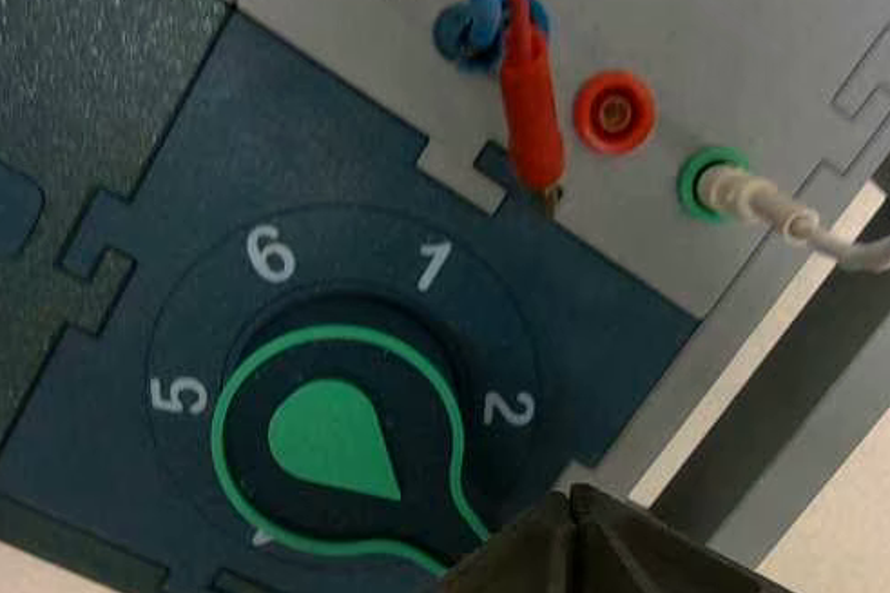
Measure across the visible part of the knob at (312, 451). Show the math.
True span ≈ 4.1 cm
Edge pixels: (217, 471), (464, 420)
Apparent span = sqrt((464 - 217)^2 + (471 - 420)^2) = 252 px
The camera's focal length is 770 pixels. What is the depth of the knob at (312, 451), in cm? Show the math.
Depth = focal length * true span / apparent span = 770 * 4.1 / 252 = 12.5 cm
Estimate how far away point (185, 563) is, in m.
0.153
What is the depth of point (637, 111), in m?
0.133
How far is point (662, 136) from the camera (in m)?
0.137
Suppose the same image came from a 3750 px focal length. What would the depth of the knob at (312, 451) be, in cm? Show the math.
Depth = focal length * true span / apparent span = 3750 * 4.1 / 252 = 61.0 cm
